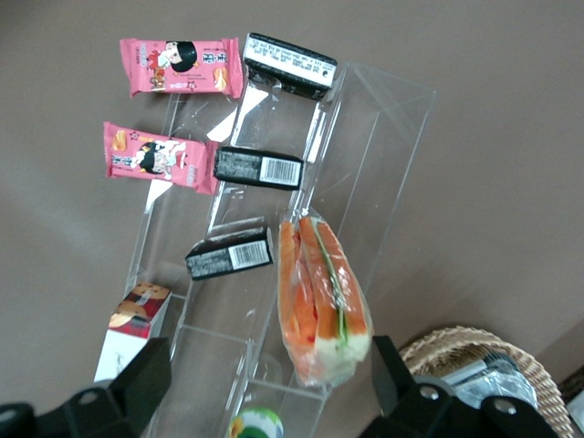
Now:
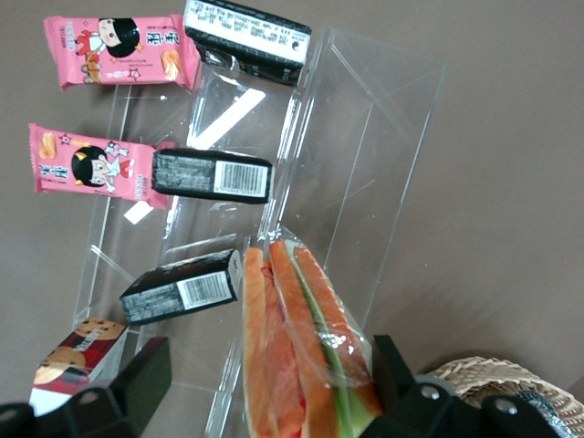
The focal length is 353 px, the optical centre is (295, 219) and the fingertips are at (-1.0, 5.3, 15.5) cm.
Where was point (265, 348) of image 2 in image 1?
[292, 285]
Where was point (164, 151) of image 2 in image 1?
[224, 149]
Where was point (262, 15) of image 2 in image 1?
[301, 50]
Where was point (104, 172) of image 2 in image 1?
[163, 163]
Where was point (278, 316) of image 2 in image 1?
[303, 267]
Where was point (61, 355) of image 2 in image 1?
[127, 306]
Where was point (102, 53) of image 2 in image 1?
[167, 68]
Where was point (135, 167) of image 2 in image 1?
[188, 159]
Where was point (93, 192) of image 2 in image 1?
[151, 179]
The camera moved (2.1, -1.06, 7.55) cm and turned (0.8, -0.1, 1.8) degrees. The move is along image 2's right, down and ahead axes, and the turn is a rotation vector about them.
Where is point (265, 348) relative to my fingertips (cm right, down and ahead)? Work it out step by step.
Same point in image 1: (292, 285)
Lens distortion: small
Without the rotation = (292, 285) rotated by (-0.8, 0.1, -1.8) degrees = (295, 290)
Parallax in y = 290 - 348 = -58 px
Pixels from centre = 290 - 219 = 71 px
Depth = (focal length * move down - pixels from centre * move ahead) / parallax = (353 * (-1.06) - 71 * 7.55) / (-58) = (-374.18 - 536.05) / (-58) = -910.23 / (-58) = 15.7 cm
Right of the camera = (x - centre x) * depth / focal length = (265 - 295) * 15.7 / 353 = -1.3 cm
Down from the camera = (y - centre y) * depth / focal length = (348 - 219) * 15.7 / 353 = 5.7 cm
From the fingertips = (right, down, depth) - fingertips = (-1.3, 5.7, 15.7) - (-1.0, 5.3, 15.5) = (-0.3, 0.4, 0.2) cm
Would closing now pinch that exact spot? yes
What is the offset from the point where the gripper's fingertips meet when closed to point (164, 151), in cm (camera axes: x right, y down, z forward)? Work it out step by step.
Same point in image 1: (224, 149)
Lens distortion: small
Without the rotation = (224, 149) rotated by (-0.8, 0.1, -1.8) degrees = (223, 156)
Parallax in x = 223 - 164 = 59 px
Pixels from centre = 223 - 295 = -72 px
Depth = (focal length * move right - pixels from centre * move ahead) / parallax = (353 * 2.1 - (-72) * 7.55) / 59 = (741.3 - (-543.6)) / 59 = 1284.9 / 59 = 21.8 cm
Right of the camera = (x - centre x) * depth / focal length = (164 - 295) * 21.8 / 353 = -8.1 cm
Down from the camera = (y - centre y) * depth / focal length = (151 - 219) * 21.8 / 353 = -4.2 cm
From the fingertips = (right, down, depth) - fingertips = (-8.1, -4.2, 21.8) - (-1.0, 5.3, 15.5) = (-7.1, -9.5, 6.3) cm
Would closing now pinch that exact spot? no
